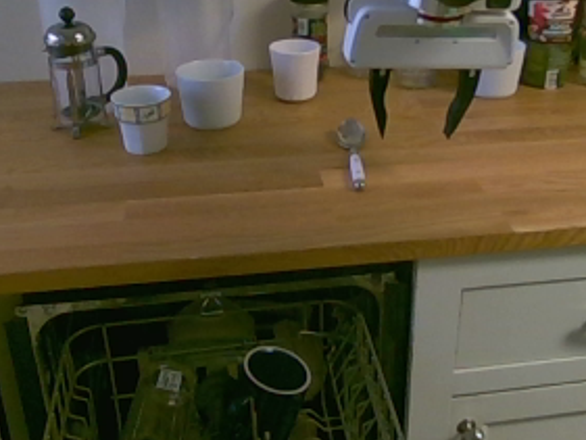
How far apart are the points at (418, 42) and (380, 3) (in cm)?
6.4
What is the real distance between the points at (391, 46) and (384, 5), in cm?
5.0
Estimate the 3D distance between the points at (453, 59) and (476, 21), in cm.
5.3
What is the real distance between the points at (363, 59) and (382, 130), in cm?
10.5
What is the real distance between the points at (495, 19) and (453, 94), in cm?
11.5
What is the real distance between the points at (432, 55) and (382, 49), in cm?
6.0
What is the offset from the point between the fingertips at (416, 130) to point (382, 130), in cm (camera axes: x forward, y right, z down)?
-1.8, -4.3, 0.1
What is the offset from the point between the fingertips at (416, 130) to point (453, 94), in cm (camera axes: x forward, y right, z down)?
-2.3, 4.3, -4.2
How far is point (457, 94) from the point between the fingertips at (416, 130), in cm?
7.0
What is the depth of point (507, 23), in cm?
94.2
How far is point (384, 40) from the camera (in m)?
0.94
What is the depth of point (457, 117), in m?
1.02
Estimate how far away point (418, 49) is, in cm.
95.5
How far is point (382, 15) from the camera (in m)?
0.93
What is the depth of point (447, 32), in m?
0.95
